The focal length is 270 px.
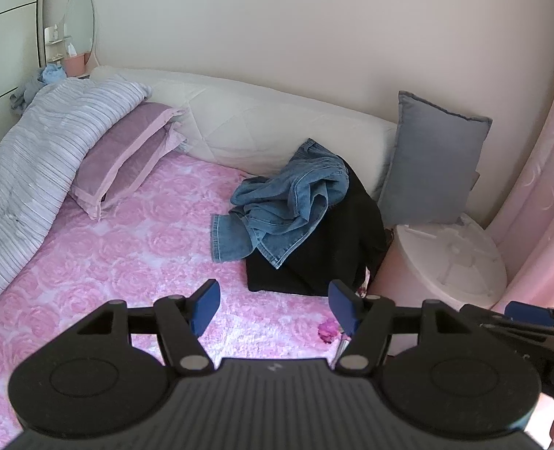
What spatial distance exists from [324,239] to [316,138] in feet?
1.117

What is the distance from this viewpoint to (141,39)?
87.1 cm

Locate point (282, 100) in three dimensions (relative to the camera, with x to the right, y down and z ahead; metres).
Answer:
(0.017, -0.406, 0.820)

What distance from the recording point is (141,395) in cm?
4.5

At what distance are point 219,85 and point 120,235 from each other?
592 mm

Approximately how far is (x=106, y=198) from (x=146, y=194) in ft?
0.485

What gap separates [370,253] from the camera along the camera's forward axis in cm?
71.4

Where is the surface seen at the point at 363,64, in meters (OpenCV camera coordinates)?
(0.290, -0.539, 0.766)

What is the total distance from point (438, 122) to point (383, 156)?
212 mm

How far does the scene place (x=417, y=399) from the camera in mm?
44

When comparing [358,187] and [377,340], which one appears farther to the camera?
[358,187]

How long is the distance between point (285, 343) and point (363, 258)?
298 mm

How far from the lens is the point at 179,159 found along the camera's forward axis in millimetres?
968

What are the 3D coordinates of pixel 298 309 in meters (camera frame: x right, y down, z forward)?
(0.049, 0.198, 0.618)

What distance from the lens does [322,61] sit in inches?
31.42

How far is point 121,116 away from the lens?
2.327 ft

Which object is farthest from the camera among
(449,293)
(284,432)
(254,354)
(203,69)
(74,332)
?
(203,69)

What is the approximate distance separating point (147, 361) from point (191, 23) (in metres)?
1.145

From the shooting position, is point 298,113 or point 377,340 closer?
point 377,340

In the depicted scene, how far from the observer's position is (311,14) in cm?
70.2

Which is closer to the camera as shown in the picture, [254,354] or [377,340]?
[377,340]

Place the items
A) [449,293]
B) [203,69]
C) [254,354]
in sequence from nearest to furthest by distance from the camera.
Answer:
[254,354]
[449,293]
[203,69]

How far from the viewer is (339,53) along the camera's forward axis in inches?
30.07
